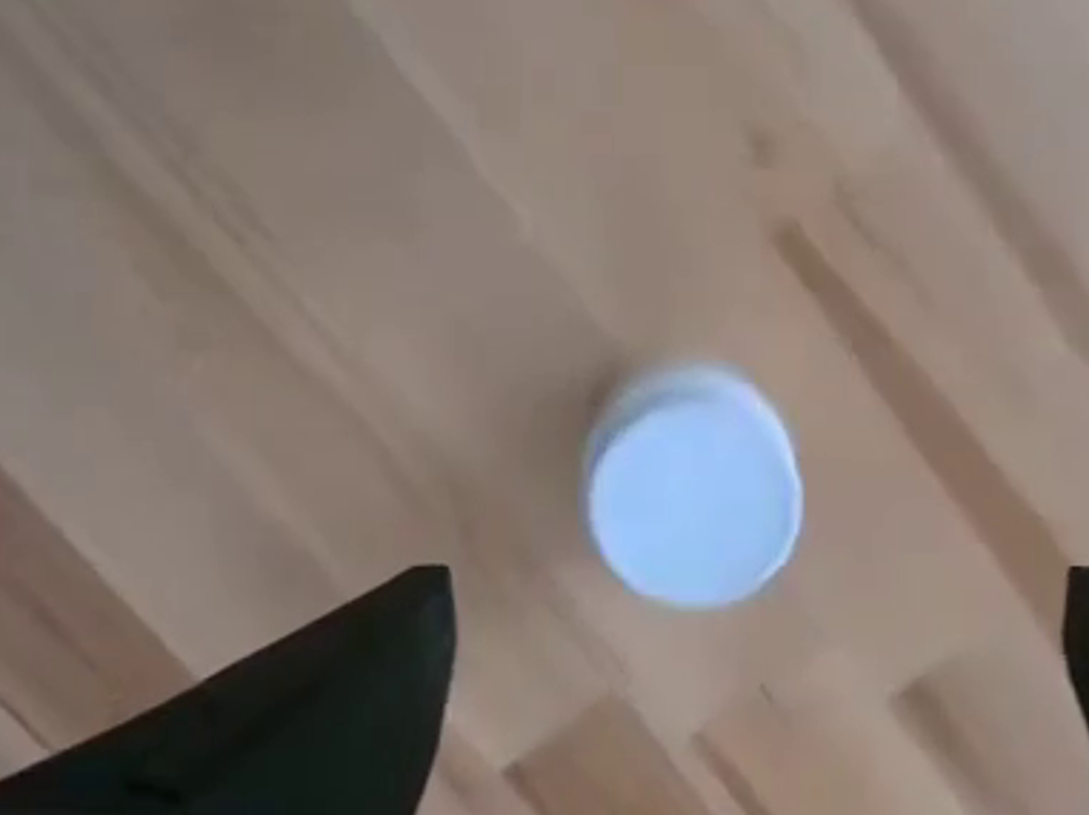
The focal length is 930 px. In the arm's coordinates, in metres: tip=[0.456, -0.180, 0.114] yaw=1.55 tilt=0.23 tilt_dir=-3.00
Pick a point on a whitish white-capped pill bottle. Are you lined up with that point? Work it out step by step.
Whitish white-capped pill bottle: at (693, 487)
Spot straight below the gripper: (753, 518)
Offset right in the image ~ -0.010 m
Offset up in the image ~ 0.005 m
Image right, in the arm's axes = (cos(yaw), sin(yaw)) = (cos(1.55), sin(1.55)) = (0.021, 1.000)
Image up, in the arm's axes = (-sin(yaw), cos(yaw)) = (-1.000, 0.021)
Move = offset right * image right + offset up * image up = -0.010 * (0.021, 1.000) + 0.005 * (-1.000, 0.021) = (-0.005, -0.010) m
Target = tip + move = (0.456, -0.180) + (-0.005, -0.010) = (0.451, -0.190) m
Distance to move = sqrt((-0.005)**2 + (-0.010)**2) = 0.011 m
Lined up (within 0.02 m)? 0.011 < 0.02, so yes
